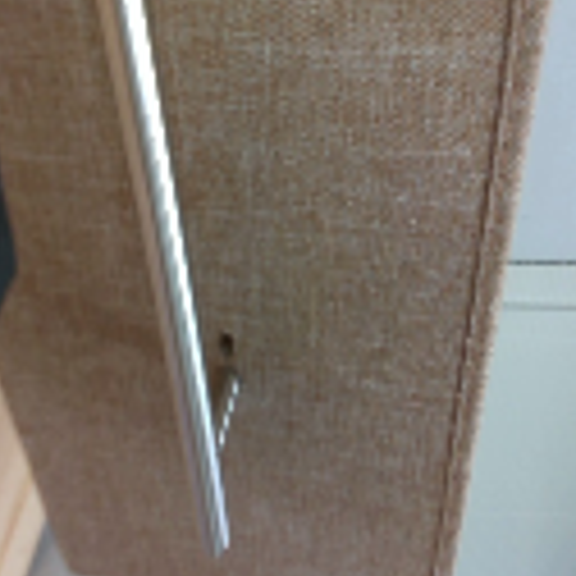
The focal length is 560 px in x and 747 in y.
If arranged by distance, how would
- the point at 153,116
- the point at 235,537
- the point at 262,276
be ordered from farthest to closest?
the point at 235,537, the point at 262,276, the point at 153,116

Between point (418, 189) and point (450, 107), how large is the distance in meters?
0.021

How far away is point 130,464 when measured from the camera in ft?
0.859

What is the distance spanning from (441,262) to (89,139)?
0.384 feet

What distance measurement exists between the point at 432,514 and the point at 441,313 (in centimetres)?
8.3

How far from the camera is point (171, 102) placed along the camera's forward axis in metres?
0.172

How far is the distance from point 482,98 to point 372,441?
0.370 ft

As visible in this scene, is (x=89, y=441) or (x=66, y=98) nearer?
(x=66, y=98)

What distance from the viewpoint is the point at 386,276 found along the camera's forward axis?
0.615 feet

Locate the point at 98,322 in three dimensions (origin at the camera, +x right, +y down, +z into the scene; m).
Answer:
(-0.074, 0.010, 0.222)

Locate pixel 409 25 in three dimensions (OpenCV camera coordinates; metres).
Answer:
(0.032, -0.052, 0.149)

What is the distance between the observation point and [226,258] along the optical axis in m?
0.196

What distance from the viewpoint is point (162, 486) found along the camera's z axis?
267 mm

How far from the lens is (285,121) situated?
0.168m

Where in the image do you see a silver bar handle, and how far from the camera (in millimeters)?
[166, 272], 160 millimeters

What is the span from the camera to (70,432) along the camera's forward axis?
0.844 feet

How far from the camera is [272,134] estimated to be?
0.171 metres

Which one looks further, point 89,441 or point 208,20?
point 89,441
